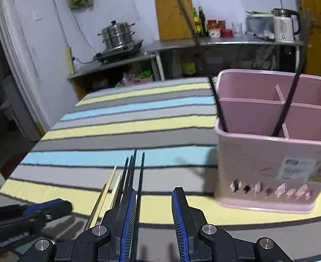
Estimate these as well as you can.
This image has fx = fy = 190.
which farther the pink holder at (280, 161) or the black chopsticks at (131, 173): the black chopsticks
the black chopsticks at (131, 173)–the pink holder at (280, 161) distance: 22.1 centimeters
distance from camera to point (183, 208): 9.4 centimeters
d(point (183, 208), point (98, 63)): 150.6 centimeters
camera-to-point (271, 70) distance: 134.0 centimeters
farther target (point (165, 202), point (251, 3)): point (251, 3)
